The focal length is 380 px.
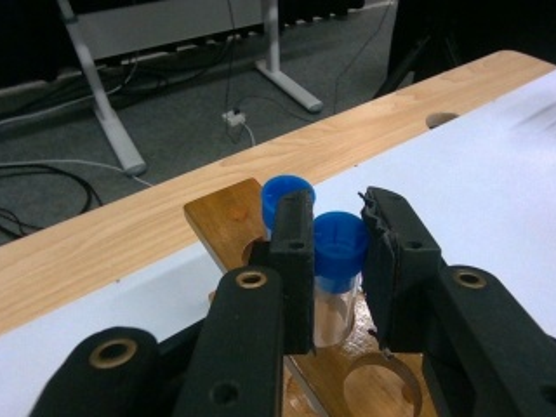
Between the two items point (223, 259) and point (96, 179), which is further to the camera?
point (96, 179)

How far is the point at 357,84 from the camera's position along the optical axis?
1.735m

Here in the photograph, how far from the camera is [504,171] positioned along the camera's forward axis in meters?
0.308

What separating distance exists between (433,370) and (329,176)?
277mm

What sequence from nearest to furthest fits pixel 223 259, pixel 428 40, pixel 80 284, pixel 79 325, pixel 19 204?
pixel 223 259
pixel 79 325
pixel 80 284
pixel 19 204
pixel 428 40

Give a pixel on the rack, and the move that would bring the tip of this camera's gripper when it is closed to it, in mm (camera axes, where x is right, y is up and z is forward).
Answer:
[221, 216], offset (-40, 4, 47)

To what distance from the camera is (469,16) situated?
4.064 feet

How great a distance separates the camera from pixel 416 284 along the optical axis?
74 millimetres

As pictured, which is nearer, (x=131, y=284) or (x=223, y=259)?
(x=223, y=259)

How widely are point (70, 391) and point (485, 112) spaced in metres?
0.421

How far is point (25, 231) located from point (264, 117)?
0.906 metres

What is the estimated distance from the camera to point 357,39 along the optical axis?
212.5 cm

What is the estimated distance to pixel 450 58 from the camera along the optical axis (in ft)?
4.467

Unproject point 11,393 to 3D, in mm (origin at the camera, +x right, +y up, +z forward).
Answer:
(-133, -93, 196)

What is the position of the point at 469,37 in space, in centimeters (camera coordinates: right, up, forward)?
(67.4, 60.2, 127.8)

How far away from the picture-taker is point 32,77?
5.701 feet

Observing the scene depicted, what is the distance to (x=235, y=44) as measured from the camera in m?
2.081

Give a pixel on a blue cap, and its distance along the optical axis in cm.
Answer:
(337, 240), 9.2 cm

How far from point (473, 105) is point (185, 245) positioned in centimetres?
35.9
